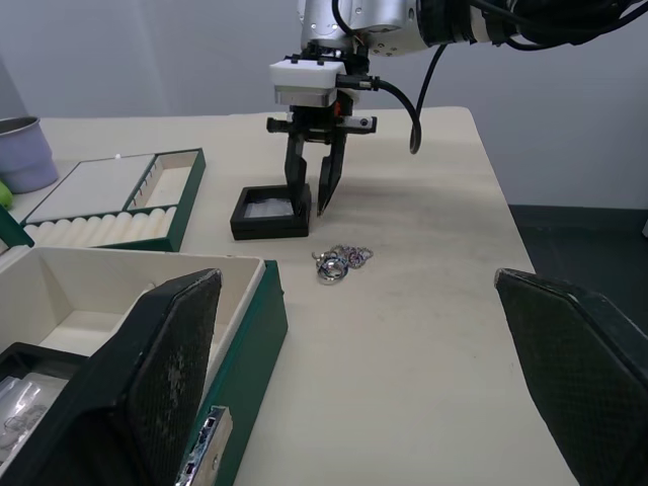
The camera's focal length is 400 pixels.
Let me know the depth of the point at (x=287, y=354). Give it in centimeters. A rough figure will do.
About 25 centimeters from the camera.
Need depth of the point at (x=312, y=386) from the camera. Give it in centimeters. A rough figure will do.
23 centimeters from the camera.
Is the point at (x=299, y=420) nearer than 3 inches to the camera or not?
no
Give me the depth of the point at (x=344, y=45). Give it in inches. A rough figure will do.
That's 12 inches.
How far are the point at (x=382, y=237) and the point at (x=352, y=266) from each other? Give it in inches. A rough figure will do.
Just about 2 inches.
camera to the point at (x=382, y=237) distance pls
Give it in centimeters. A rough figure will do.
Looks like 35 centimeters.
